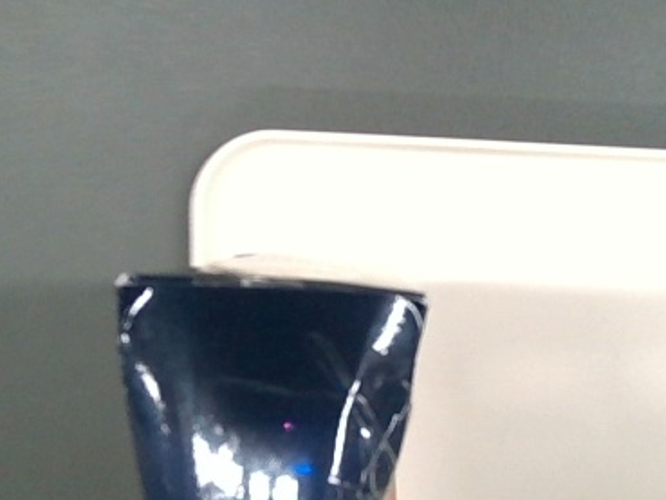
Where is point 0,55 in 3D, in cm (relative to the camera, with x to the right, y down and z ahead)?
(-11.9, -6.9, 25.9)

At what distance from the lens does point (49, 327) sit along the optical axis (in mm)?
268

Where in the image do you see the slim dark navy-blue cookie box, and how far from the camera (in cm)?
(271,490), 8.6 cm

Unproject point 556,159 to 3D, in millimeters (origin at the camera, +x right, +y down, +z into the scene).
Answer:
(83, -33, 264)

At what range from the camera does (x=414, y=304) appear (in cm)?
10.0

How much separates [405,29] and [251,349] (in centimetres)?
19.8

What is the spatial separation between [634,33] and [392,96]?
9.2 cm

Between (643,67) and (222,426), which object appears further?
(643,67)

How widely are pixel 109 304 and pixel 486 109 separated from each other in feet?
0.523

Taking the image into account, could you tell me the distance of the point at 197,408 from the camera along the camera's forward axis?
0.088m

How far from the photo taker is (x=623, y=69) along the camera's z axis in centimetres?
26.5

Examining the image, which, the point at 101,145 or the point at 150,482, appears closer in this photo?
the point at 150,482

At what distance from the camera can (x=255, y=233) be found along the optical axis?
0.263m

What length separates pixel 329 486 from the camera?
88mm

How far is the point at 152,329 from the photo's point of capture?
0.300ft

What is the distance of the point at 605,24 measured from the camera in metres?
0.264

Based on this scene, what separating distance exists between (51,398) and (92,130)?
0.104 meters
